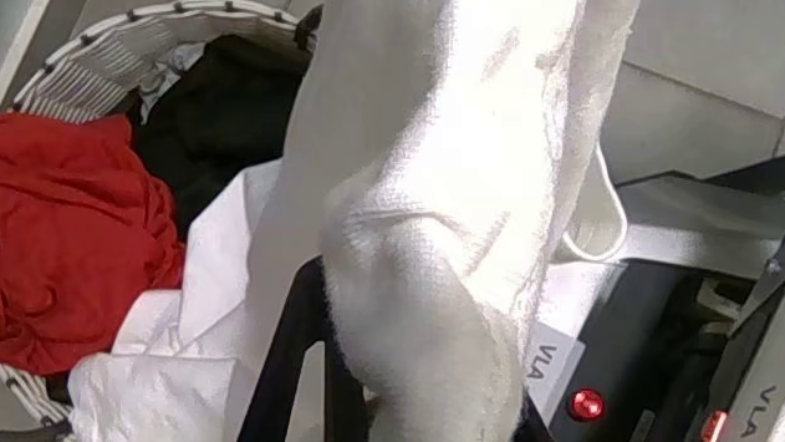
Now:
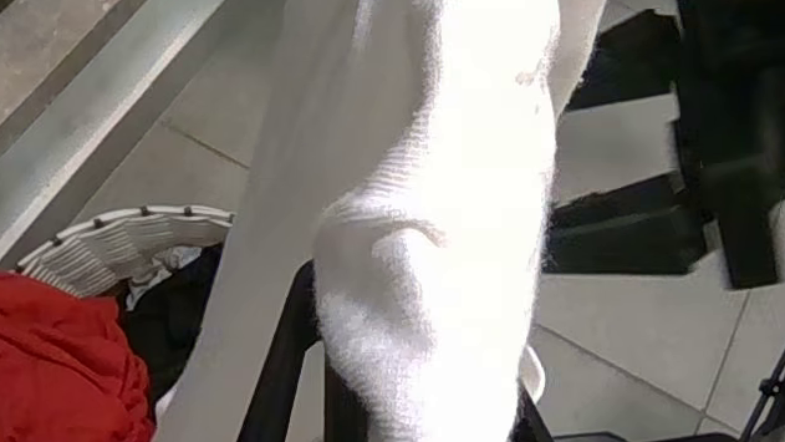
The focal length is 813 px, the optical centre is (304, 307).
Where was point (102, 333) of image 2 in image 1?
[113, 163]
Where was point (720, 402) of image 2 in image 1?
out of view
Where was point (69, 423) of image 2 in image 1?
[100, 263]
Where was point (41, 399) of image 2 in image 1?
[67, 243]
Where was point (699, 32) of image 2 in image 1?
out of view
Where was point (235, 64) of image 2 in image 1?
out of view
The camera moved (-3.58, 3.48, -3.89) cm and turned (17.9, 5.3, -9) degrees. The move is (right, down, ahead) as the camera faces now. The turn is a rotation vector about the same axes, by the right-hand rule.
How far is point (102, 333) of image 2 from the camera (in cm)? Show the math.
Same point in image 1: (113, 163)
Lens distortion: small
Corrected for the turn = (113, 163) rotated by (-17.9, -5.3, 9) degrees = (40, 383)
Parallax in x = 40 - 102 = -62 px
Pixels from centre = 40 - 304 = -264 px
Depth = (focal length * move right - pixels from centre * move ahead) / parallax = (813 * (-3.58) - (-264) * (-3.89)) / (-62) = (-2910.54 - 1026.96) / (-62) = -3937.5 / (-62) = 63.5 cm
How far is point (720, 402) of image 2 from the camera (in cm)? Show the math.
Same point in image 1: out of view, so can't triangulate
Depth ~ 104.1 cm
